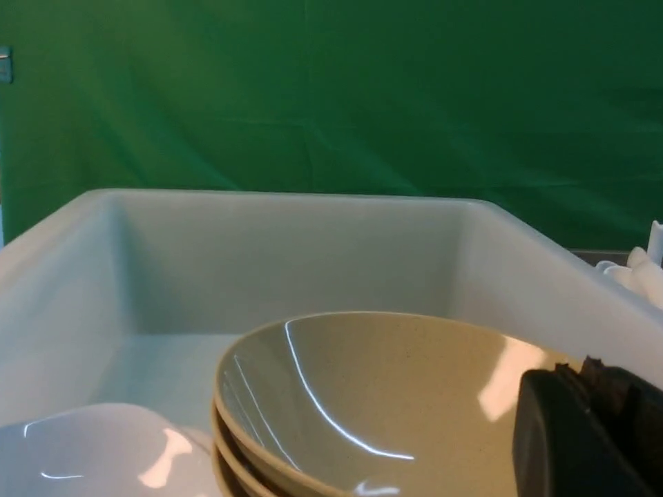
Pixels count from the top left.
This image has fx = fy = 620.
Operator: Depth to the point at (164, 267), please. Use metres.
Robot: 0.635 metres
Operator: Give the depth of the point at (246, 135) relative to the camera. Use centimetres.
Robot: 66.0 centimetres
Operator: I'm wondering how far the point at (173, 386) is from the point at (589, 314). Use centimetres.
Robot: 34.4 centimetres
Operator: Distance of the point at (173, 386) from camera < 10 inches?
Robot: no
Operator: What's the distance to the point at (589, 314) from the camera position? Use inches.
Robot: 15.6 inches
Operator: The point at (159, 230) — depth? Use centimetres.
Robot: 62.6 centimetres
